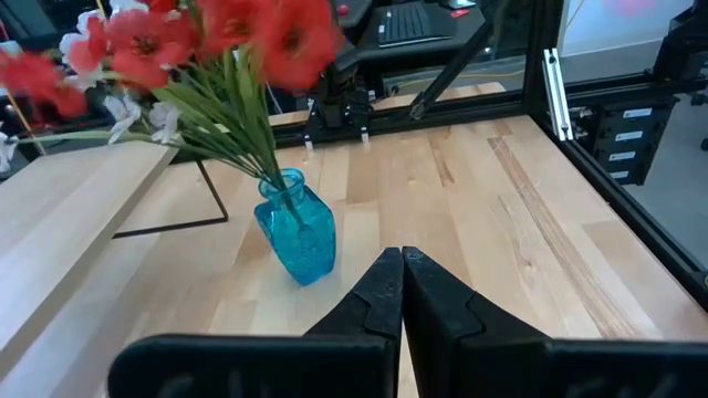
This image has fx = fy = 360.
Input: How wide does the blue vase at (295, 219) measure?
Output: My estimate is 6.7 cm.
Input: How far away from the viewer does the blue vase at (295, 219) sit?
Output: Roughly 35.7 cm from the viewpoint.
